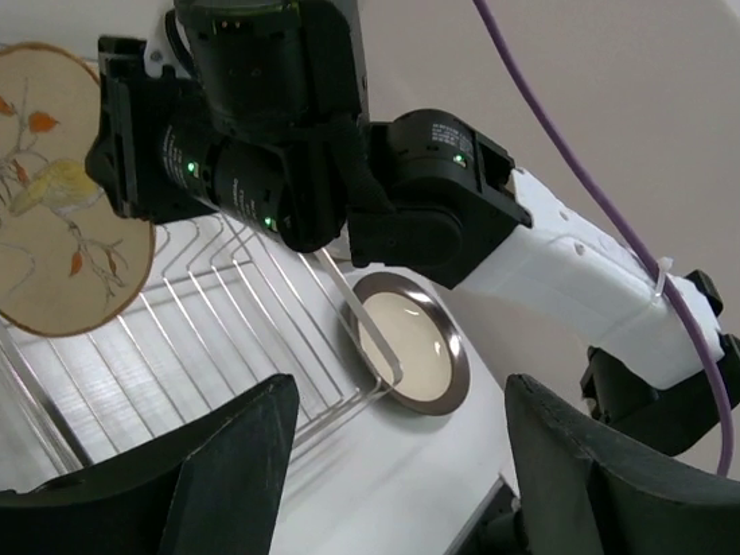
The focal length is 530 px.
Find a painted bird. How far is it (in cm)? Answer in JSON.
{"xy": [61, 186], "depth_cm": 37.4}
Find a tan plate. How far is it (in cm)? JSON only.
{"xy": [67, 264], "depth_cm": 38.4}
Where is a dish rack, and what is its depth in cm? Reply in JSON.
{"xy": [234, 310], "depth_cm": 58.9}
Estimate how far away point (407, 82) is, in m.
0.872
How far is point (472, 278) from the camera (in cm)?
28.3
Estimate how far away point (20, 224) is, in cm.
38.4
